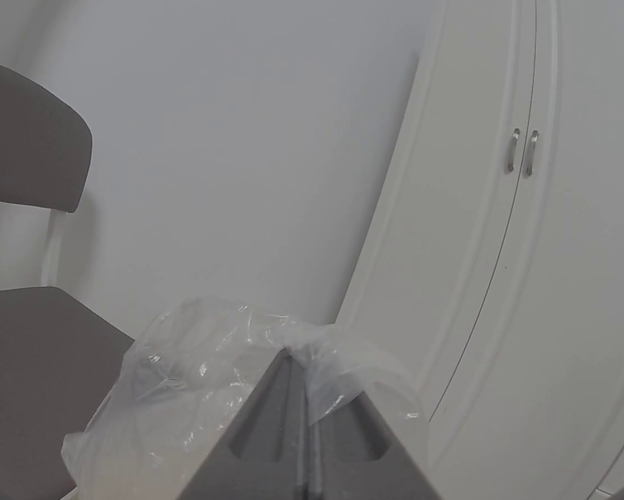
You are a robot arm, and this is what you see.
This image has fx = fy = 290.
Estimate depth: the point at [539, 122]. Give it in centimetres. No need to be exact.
52 centimetres from the camera.
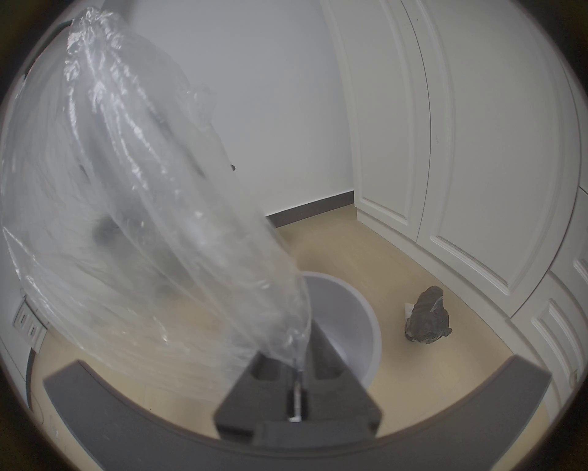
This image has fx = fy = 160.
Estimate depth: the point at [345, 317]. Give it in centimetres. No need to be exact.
26 centimetres from the camera.
